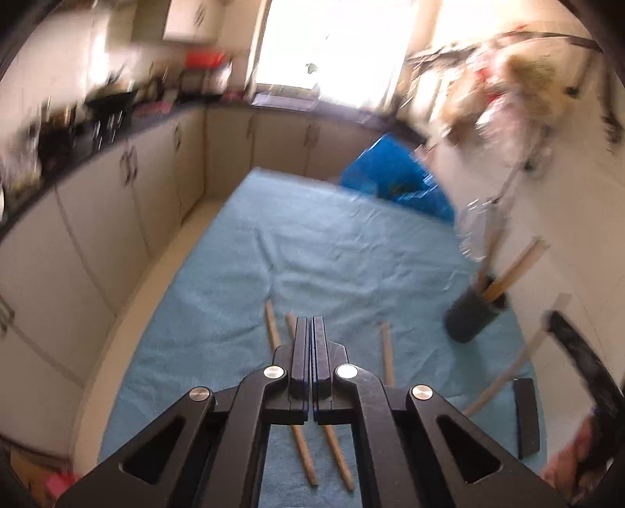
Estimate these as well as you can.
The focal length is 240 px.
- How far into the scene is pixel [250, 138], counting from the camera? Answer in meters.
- 1.375 meters
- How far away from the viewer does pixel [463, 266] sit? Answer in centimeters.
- 50.0 centimeters
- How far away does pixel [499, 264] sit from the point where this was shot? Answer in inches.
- 24.3 inches
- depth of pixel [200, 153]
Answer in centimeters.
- 140.1 centimeters
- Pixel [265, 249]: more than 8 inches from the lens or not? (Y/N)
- Y
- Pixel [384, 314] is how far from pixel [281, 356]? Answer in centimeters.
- 29.2 centimeters
